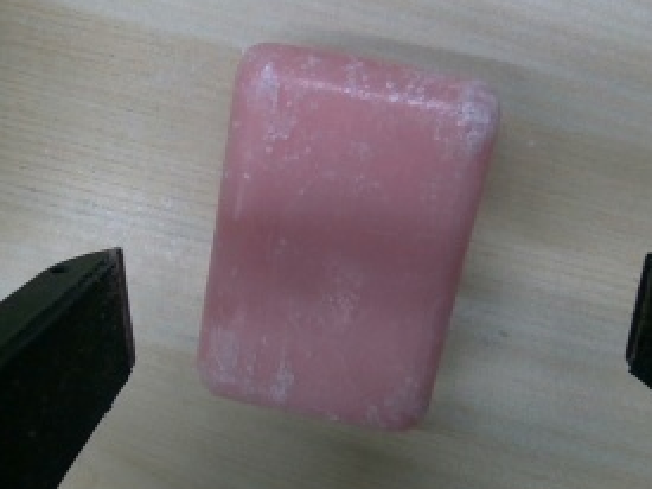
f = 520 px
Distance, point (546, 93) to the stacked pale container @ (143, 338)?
No stacked pale container in view, so I can't say.
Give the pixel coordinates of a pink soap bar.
(352, 233)
